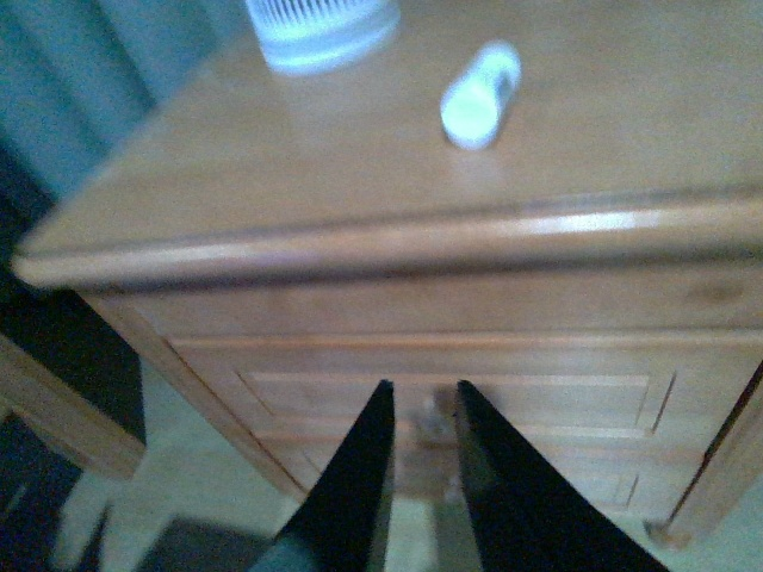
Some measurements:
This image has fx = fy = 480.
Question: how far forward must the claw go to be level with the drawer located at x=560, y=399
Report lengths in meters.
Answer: 0.148 m.

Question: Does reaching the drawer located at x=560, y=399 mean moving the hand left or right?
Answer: Right.

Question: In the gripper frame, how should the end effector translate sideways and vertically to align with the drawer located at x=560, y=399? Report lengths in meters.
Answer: Right: 0.104 m and down: 0.138 m.

